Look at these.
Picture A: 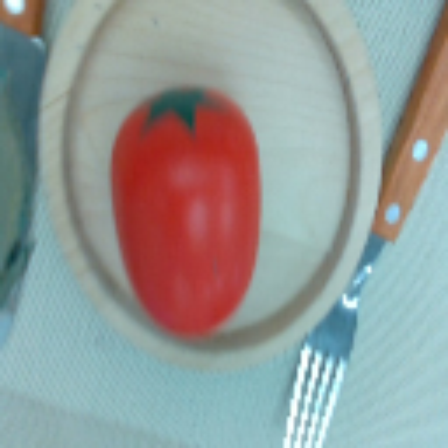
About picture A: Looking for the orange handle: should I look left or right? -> Right.
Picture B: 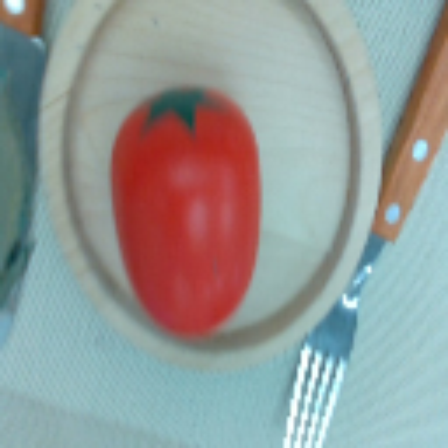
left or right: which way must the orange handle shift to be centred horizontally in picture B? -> Left.
